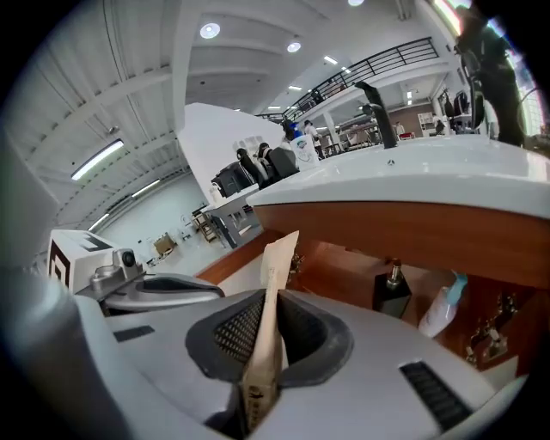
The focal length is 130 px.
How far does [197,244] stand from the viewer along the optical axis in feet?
11.364

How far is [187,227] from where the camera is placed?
16.395 ft

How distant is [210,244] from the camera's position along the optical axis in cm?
289.6

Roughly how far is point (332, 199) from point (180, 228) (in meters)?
6.217

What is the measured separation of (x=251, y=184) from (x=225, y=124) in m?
2.463

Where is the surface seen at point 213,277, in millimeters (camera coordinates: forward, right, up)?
(302, -156, -130)

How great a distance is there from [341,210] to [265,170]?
2214mm

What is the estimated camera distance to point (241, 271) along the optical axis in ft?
1.102

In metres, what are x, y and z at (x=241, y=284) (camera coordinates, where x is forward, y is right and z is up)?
(0.334, -0.090, -0.162)

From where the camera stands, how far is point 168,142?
2.241 m

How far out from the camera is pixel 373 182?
101mm

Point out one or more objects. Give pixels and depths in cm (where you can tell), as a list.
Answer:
- dark bottle [391, 295]
- open cabinet [344, 267]: 42.7 cm
- blue-capped white bottle [437, 314]
- sink [404, 176]

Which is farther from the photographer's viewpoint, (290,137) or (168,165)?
(168,165)

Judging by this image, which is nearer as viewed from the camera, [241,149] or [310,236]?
[310,236]

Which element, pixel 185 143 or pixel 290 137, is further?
pixel 185 143

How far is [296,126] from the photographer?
0.375m

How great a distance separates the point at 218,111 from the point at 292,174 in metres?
3.665

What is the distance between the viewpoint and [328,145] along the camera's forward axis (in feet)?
12.627
